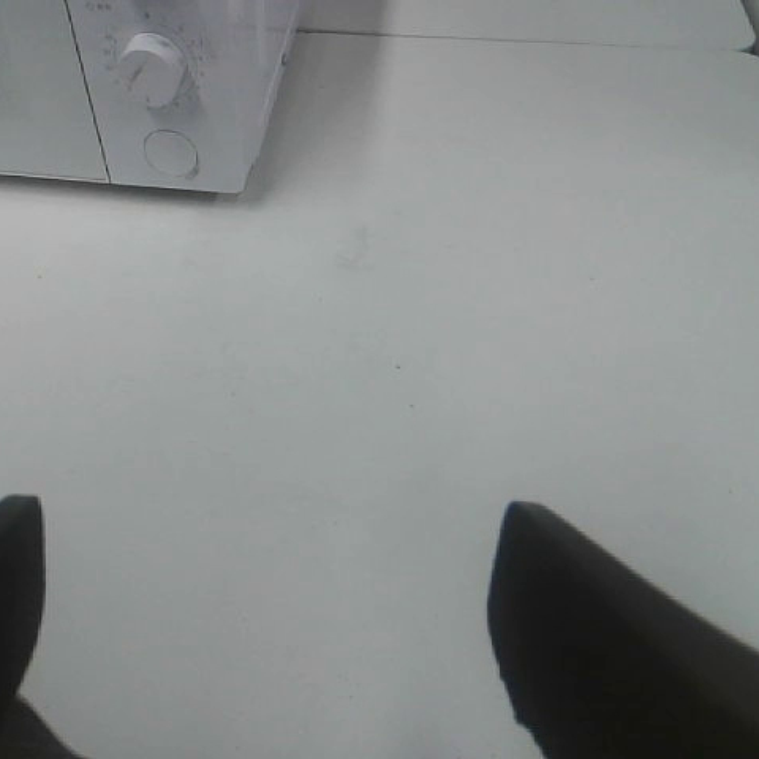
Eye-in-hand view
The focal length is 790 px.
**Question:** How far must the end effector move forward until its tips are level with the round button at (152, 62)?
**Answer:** It's 36.6 centimeters.

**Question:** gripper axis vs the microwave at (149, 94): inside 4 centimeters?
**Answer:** No

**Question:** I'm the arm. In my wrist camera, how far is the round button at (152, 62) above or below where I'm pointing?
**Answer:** Just 6.4 centimeters up.

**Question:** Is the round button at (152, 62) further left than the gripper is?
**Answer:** Yes

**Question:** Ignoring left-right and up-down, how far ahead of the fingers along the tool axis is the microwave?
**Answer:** About 37.6 centimeters.

